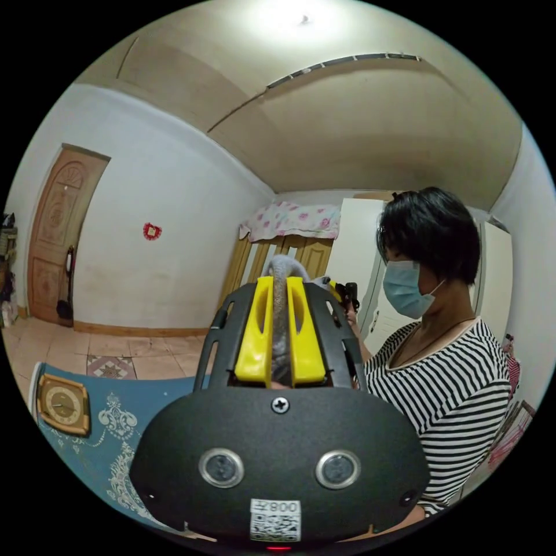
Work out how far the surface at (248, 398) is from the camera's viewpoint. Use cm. It's about 4.9 cm away.
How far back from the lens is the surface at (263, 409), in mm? Close to 46 mm.
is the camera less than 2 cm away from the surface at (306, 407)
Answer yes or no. No
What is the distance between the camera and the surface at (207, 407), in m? The surface at (207, 407) sits about 0.044 m away.
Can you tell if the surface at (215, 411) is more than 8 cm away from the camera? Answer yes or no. No
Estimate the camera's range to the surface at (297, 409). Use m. That's 0.046 m.
